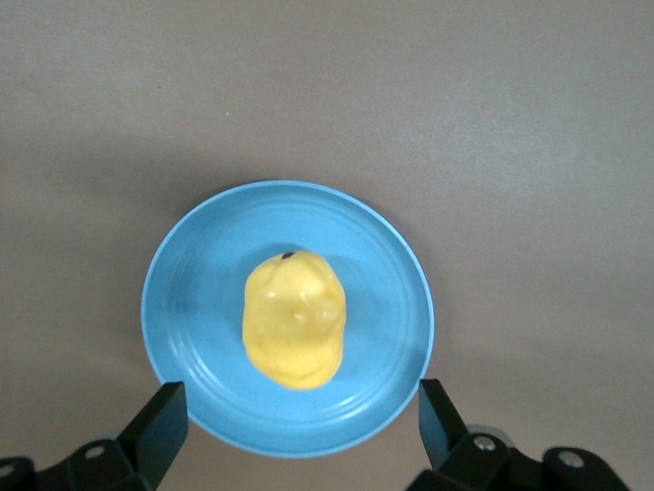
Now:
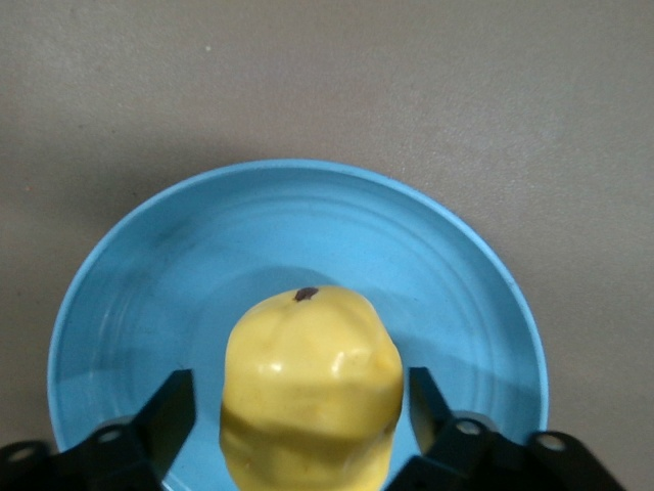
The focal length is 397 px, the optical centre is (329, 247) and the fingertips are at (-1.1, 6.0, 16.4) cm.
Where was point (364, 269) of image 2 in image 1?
[325, 242]
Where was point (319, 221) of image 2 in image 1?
[297, 215]
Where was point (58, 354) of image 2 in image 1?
[147, 298]
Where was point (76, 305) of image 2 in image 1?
[156, 268]
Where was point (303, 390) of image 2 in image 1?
[286, 305]
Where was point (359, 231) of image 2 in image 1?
[321, 220]
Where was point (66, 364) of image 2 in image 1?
[151, 305]
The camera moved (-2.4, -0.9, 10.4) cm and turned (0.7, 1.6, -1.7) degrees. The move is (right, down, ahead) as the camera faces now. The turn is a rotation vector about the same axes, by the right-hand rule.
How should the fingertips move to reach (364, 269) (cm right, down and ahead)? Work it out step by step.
Same point in image 1: (325, 242)
Lens distortion: small
Without the rotation = (325, 242) rotated by (-0.7, -1.6, 1.7) degrees = (314, 247)
Disparity in x = 314 - 364 = -50 px
Pixels from centre = 314 - 329 = -15 px
Depth = (focal length * move right - pixels from centre * move ahead) / disparity = (397 * (-2.4) - (-15) * 10.4) / (-50) = (-952.8 - (-156)) / (-50) = -796.8 / (-50) = 15.9 cm
Right of the camera = (x - centre x) * depth / focal length = (364 - 329) * 15.9 / 397 = 1.4 cm
Down from the camera = (y - centre y) * depth / focal length = (269 - 247) * 15.9 / 397 = 0.9 cm
Offset = (right, down, depth) - fingertips = (1.4, 0.9, 15.9) - (-1.1, 6.0, 16.4) = (2.5, -5.1, -0.5) cm
Between the fingers? no
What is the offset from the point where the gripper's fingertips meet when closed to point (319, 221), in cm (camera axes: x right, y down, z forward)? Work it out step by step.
Same point in image 1: (297, 215)
Lens distortion: small
Without the rotation = (297, 215) rotated by (-0.7, -1.6, 1.7) degrees = (287, 219)
Disparity in x = 287 - 319 = -32 px
Pixels from centre = 287 - 329 = -42 px
Depth = (focal length * move right - pixels from centre * move ahead) / disparity = (397 * (-2.4) - (-42) * 10.4) / (-32) = (-952.8 - (-436.8)) / (-32) = -516 / (-32) = 16.1 cm
Right of the camera = (x - centre x) * depth / focal length = (319 - 329) * 16.1 / 397 = -0.4 cm
Down from the camera = (y - centre y) * depth / focal length = (221 - 247) * 16.1 / 397 = -1.1 cm
Offset = (right, down, depth) - fingertips = (-0.4, -1.1, 16.1) - (-1.1, 6.0, 16.4) = (0.7, -7.1, -0.3) cm
Between the fingers? no
